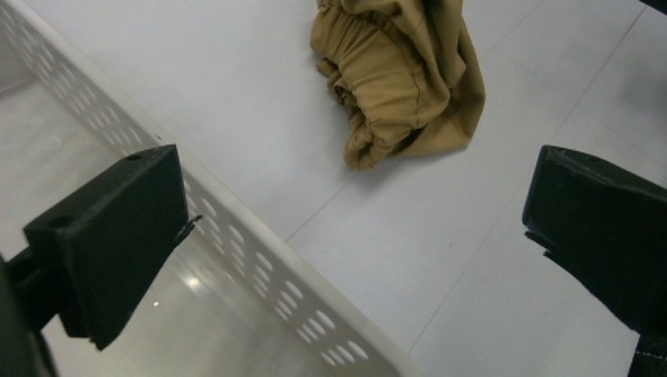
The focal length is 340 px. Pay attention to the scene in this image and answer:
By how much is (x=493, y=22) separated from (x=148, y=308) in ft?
1.276

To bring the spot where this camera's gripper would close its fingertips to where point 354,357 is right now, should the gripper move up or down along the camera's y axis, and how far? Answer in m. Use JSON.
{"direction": "down", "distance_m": 0.067}

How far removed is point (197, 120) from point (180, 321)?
129 mm

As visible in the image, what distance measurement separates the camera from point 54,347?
15.7 cm

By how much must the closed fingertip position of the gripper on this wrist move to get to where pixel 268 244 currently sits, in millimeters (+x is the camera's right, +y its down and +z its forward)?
(-27, 23, 7)

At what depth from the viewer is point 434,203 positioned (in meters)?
0.234

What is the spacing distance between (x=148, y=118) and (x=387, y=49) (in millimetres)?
141

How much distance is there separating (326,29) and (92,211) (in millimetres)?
235

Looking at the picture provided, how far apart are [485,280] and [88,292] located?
0.698ft

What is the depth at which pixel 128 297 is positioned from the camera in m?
0.066

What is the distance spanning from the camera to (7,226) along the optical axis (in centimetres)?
17.8

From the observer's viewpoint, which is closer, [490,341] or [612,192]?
[612,192]

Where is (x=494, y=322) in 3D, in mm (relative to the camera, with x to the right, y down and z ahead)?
(96, 80, 203)

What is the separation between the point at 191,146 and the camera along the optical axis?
221 mm

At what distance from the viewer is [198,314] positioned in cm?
17.4

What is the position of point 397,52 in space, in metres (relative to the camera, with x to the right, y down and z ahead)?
(0.038, -0.082, 0.204)

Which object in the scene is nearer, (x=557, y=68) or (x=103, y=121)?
(x=103, y=121)

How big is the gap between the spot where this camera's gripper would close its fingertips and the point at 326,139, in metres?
0.139

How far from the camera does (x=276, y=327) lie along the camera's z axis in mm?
178

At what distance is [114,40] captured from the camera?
0.820 ft

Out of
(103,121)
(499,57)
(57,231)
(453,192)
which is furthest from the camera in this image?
(499,57)

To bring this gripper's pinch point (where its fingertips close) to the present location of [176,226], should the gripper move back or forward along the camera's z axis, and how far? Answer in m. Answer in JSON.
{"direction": "back", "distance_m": 0.024}

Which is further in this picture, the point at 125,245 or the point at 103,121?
the point at 103,121

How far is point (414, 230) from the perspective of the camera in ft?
0.728

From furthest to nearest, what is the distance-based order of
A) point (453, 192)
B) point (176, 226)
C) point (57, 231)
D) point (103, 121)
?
1. point (453, 192)
2. point (103, 121)
3. point (176, 226)
4. point (57, 231)

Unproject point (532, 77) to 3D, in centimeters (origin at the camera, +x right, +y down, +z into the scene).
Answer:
(18.7, -10.4, 31.8)

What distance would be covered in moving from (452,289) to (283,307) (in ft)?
0.363
